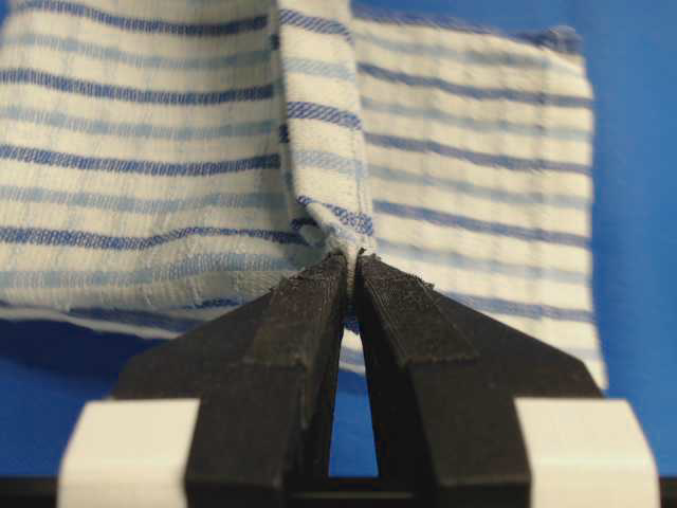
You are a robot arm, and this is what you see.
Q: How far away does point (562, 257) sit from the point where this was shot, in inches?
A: That's 8.9 inches.
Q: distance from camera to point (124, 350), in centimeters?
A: 20.8 centimeters from the camera.
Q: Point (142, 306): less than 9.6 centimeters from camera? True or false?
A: false
